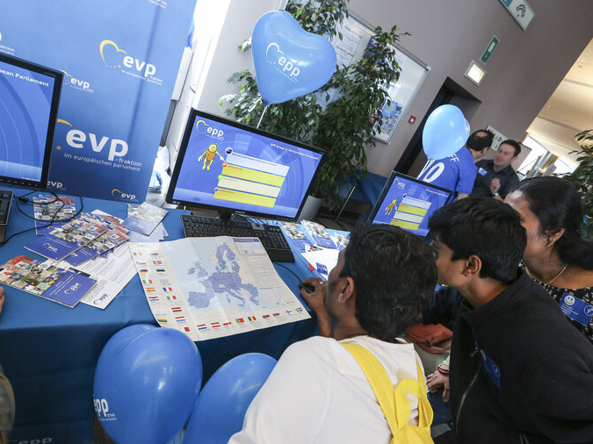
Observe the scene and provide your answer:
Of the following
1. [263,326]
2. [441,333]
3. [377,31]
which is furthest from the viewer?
[377,31]

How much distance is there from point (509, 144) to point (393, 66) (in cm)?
167

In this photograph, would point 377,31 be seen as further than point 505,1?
No

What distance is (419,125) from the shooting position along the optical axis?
4.45 m

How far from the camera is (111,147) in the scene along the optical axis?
164cm

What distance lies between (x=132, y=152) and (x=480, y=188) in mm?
3928

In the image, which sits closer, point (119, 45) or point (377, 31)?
point (119, 45)

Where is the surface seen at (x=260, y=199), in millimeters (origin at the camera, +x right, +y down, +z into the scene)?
(-170, -104, 1400)

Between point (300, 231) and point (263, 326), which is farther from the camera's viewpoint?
point (300, 231)

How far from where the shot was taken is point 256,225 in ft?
4.90

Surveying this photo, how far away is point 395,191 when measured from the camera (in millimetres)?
1786

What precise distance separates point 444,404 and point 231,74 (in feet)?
9.34

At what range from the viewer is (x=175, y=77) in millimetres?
1625

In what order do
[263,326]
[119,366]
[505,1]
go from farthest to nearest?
1. [505,1]
2. [263,326]
3. [119,366]

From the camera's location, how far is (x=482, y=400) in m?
1.15

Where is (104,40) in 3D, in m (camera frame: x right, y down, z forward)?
(-0.92, -0.86, 1.40)

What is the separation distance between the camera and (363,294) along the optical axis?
2.75 ft

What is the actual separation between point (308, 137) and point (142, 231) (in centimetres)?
249

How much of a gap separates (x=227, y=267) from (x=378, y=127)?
2.85 m

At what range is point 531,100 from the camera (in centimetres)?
545

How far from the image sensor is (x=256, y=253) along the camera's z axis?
1.30 metres

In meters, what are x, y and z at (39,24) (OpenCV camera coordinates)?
(-1.13, -0.87, 1.28)

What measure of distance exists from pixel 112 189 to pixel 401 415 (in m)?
1.82
